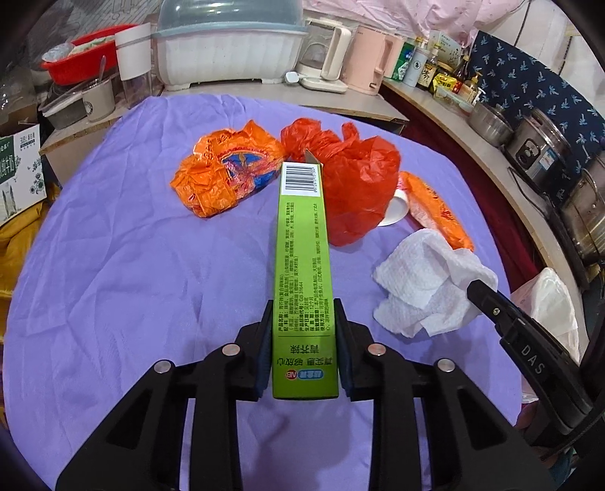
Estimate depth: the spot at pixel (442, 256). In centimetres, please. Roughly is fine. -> 18 cm
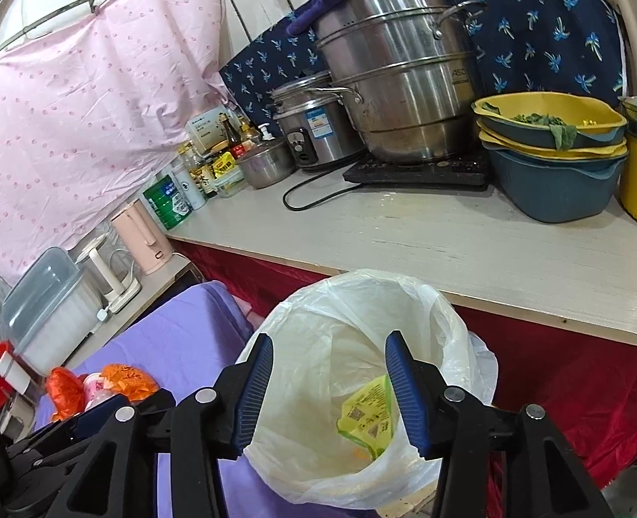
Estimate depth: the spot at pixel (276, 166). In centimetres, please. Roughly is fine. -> 82 cm
